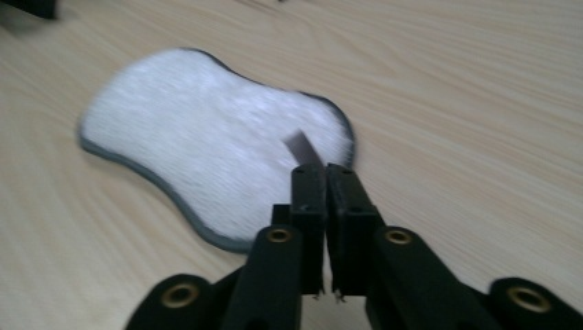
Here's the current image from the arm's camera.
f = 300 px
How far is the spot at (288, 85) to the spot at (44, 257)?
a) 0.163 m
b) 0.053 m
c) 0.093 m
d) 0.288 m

a) 0.163 m

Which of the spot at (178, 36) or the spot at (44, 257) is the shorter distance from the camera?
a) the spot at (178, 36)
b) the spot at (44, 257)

b) the spot at (44, 257)

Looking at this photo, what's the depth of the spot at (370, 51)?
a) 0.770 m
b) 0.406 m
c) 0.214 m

c) 0.214 m

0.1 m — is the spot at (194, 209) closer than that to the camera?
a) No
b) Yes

a) No

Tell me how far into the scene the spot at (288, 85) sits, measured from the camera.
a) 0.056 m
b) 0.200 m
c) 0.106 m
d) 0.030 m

b) 0.200 m

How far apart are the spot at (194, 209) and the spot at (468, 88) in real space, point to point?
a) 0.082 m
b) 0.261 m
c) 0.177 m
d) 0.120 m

c) 0.177 m

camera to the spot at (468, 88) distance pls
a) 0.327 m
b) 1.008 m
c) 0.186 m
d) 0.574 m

c) 0.186 m

